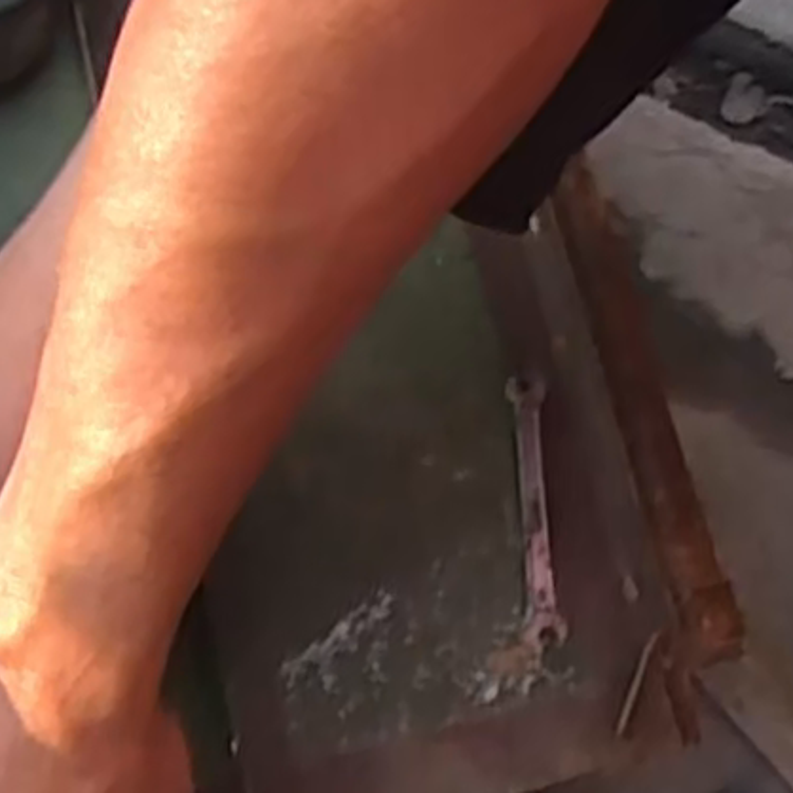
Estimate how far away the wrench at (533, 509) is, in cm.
48.0
